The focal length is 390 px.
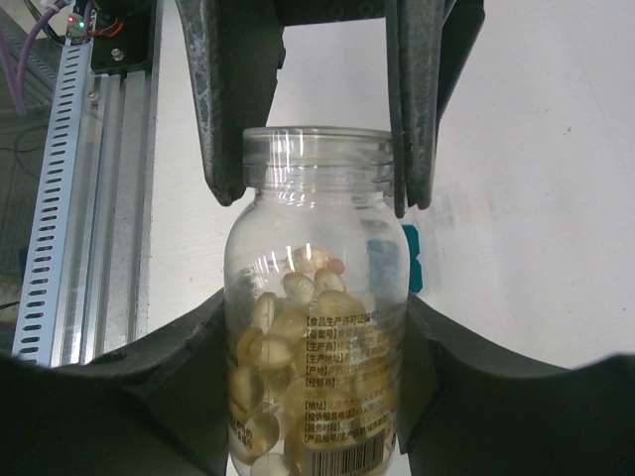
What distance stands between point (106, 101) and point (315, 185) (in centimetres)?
43.9

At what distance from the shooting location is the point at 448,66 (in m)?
0.125

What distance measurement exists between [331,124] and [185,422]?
34.8cm

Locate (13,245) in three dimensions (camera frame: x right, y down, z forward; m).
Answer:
(-0.617, 0.009, 0.771)

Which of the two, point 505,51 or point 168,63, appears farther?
point 168,63

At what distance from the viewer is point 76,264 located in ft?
1.204

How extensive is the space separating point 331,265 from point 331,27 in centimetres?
42.1

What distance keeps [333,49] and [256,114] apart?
353 millimetres

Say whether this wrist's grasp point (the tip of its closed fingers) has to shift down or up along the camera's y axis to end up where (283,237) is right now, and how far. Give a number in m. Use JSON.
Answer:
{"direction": "up", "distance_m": 0.018}

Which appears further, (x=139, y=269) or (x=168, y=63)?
(x=168, y=63)

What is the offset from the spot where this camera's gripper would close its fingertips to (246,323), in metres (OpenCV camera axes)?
(-0.016, 0.003, -0.055)

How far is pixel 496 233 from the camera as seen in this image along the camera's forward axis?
33.8 cm

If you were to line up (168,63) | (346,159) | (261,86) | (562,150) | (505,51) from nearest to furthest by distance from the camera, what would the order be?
(346,159) < (261,86) < (562,150) < (505,51) < (168,63)

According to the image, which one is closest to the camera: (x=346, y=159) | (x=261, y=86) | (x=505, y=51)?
(x=346, y=159)

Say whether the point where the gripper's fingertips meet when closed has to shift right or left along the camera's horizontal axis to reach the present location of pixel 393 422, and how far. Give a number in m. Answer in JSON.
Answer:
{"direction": "right", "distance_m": 0.022}

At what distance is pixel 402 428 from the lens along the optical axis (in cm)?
11.5

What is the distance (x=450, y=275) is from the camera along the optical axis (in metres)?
0.331

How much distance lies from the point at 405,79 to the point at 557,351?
0.308 m

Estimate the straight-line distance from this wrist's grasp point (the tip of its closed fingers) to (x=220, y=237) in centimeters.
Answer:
23.0

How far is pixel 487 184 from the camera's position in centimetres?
35.4

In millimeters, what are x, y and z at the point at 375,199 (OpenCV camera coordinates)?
(14, -10, 94)

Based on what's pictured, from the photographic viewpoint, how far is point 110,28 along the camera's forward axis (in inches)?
17.64

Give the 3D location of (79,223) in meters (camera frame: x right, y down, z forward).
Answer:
(-0.238, -0.017, 0.381)

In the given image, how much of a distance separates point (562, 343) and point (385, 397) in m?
0.275

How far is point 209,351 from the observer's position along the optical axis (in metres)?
0.096

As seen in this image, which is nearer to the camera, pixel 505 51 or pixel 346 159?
pixel 346 159

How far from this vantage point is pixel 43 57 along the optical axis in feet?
1.564
